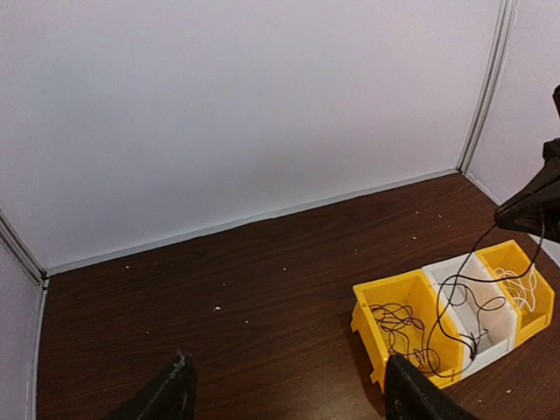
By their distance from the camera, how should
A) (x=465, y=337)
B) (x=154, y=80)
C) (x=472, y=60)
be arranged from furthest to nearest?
1. (x=472, y=60)
2. (x=154, y=80)
3. (x=465, y=337)

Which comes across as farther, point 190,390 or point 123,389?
point 123,389

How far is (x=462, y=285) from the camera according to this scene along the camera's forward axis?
0.445m

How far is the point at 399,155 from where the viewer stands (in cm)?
68.5

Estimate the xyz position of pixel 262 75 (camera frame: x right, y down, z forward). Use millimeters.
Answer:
(-43, -240, 452)

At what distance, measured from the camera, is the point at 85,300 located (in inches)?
17.89

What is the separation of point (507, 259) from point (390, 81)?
0.429 m

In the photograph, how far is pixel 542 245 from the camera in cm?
54.7

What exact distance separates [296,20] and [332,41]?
0.080 m

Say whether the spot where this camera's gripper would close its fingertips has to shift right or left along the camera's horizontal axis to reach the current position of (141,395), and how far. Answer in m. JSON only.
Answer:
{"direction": "left", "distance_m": 0.041}

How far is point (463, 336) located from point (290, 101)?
472mm

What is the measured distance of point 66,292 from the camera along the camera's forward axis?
1.522ft

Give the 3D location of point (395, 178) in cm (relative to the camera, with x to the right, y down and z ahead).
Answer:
(28.2, -10.5, 73.5)

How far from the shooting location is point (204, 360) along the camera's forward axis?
1.294 feet

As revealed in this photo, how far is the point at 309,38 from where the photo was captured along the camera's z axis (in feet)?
1.426

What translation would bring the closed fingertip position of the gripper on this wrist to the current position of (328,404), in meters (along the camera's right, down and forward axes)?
(0.055, 0.202, 0.254)

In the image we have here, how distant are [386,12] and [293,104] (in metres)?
0.259

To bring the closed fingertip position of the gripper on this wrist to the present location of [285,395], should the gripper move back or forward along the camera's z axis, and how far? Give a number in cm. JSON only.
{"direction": "forward", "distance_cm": 26.5}

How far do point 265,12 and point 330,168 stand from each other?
354 mm

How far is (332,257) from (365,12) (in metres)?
0.461

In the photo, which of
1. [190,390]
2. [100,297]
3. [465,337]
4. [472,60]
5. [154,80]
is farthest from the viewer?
[472,60]

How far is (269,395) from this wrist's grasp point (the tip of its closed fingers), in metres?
0.329

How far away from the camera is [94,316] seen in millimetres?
433

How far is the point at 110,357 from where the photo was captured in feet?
1.251

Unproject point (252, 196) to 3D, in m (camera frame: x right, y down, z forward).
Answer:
(-0.073, -0.047, 0.606)

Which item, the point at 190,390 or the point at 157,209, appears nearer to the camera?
the point at 190,390

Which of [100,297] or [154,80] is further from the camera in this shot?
[100,297]
